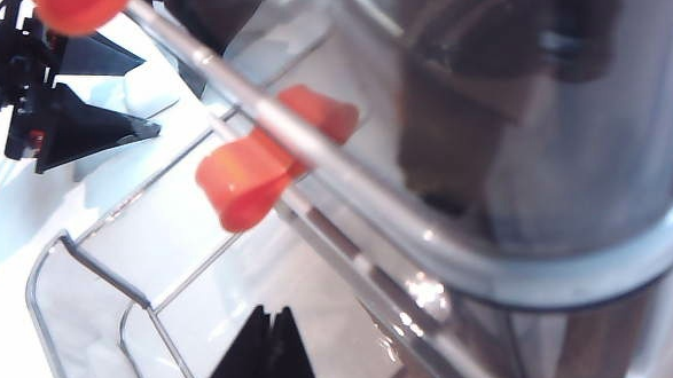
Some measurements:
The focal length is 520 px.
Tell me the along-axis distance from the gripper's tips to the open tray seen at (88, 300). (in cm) 4.7 centimeters.
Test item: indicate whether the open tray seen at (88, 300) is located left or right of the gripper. Left.
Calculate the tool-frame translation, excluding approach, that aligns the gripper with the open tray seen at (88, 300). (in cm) Left by 6.5 centimeters, down by 5.1 centimeters.
